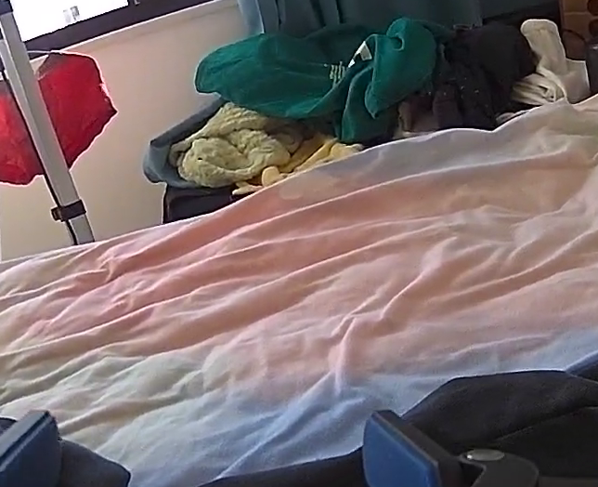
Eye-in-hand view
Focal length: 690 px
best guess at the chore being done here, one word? Bedmaking
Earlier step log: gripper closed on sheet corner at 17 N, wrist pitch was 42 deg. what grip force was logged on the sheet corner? 17 N
Given the point at (495, 347) and the point at (123, 51), return the one closer to the camera. the point at (495, 347)
How far back from the lens is the bed at (384, 278)? 55.8 cm
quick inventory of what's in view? A bed with a rumpled sheet, a pile of clothes or fabric behind it, a red object by a pale pole, part of a window, and blue gripper tips at the bottom edge.
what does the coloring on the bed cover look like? It has soft, blended patches of pastel pink, blue and pale cream.
I'm trying to figure out if the point at (444, 94) or the point at (359, 217) is closer to the camera. Which? the point at (359, 217)
The point at (123, 51) and the bed at (384, 278): distance? 149.4 cm
